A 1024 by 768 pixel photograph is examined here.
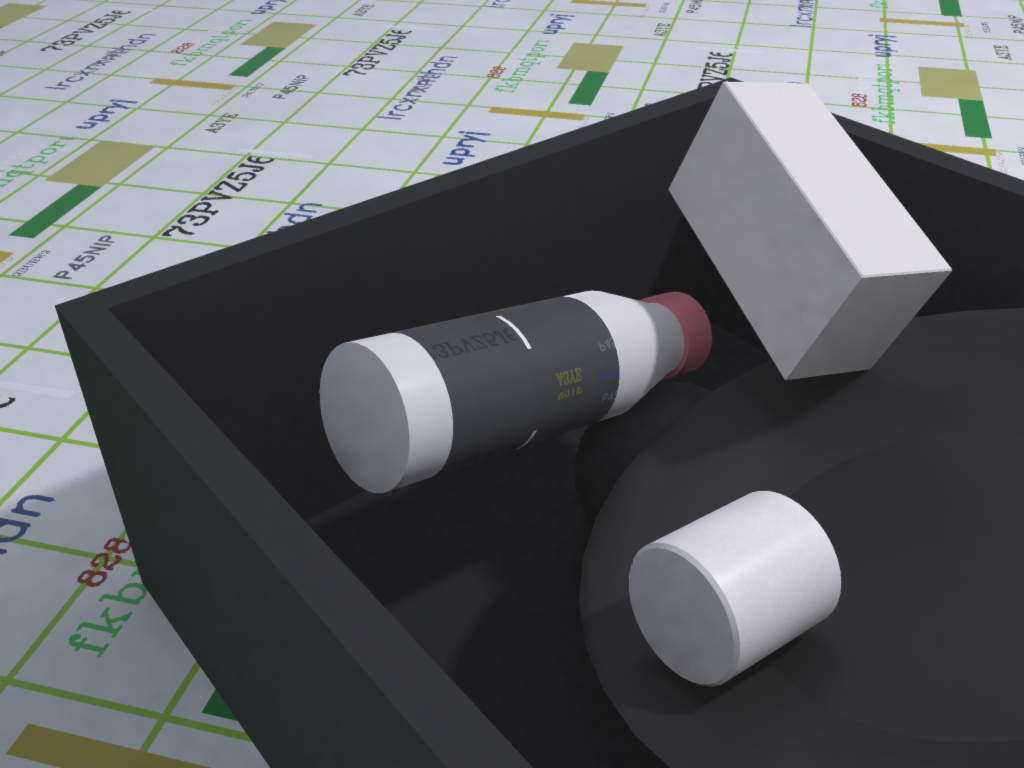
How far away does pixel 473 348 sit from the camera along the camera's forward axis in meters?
0.30

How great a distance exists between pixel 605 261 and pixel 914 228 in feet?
0.51

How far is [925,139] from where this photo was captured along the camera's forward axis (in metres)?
0.71

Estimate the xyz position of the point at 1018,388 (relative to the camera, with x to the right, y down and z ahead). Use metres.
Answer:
(0.156, 0.001, 0.325)

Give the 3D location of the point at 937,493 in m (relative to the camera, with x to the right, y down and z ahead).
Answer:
(0.124, 0.032, 0.308)

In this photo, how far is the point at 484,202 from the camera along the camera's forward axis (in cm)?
39.4

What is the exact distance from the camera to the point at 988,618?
26.6cm

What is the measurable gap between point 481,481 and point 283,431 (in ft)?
0.28

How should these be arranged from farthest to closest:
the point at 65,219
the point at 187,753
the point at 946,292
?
the point at 65,219 → the point at 946,292 → the point at 187,753

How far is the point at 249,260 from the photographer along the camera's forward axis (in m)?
0.34

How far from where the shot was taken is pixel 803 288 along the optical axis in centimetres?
32.3

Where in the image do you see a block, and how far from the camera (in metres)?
(803, 230), 0.320 metres

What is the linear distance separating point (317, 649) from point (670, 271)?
302mm

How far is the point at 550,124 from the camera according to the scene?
737 mm

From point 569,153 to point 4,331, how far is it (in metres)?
0.31

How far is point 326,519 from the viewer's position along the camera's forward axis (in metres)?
0.41

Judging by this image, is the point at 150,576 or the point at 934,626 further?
the point at 150,576

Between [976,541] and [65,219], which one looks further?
[65,219]
